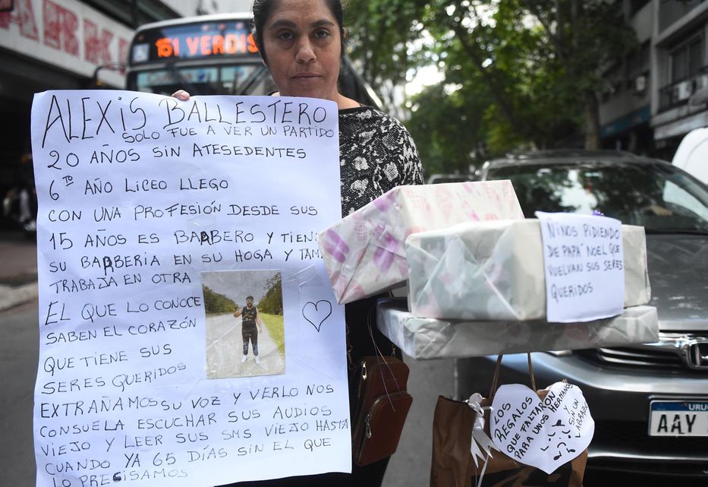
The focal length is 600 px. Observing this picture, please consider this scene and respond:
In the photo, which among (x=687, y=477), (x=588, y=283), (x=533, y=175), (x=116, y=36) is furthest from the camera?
(x=116, y=36)

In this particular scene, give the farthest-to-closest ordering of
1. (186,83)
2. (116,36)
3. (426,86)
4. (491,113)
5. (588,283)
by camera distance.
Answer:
(426,86) → (491,113) → (116,36) → (186,83) → (588,283)

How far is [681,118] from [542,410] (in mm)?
16099

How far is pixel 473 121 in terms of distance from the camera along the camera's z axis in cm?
2789

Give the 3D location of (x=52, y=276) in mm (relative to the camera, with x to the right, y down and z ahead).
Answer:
(-666, 72, 1320)

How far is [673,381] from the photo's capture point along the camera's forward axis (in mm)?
2543

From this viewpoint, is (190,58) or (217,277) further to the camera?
(190,58)

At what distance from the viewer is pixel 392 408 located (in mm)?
1425

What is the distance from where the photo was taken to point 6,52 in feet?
34.9

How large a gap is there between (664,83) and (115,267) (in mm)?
18474

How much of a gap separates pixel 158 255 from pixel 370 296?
0.50 meters

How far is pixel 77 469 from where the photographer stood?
4.28ft

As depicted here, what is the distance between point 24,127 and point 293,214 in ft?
61.2

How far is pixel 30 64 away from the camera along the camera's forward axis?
11570 mm

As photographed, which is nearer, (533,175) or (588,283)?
(588,283)

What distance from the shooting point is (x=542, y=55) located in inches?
679

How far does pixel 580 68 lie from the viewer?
46.0ft

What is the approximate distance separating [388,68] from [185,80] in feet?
64.3

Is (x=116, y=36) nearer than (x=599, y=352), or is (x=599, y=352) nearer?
(x=599, y=352)

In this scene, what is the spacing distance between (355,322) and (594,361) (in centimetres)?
167

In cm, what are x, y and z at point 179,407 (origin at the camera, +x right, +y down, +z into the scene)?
(-39, 36, 133)

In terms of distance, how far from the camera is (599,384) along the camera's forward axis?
258cm

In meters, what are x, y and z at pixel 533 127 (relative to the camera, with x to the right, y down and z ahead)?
(5.75, -3.73, 19.19)
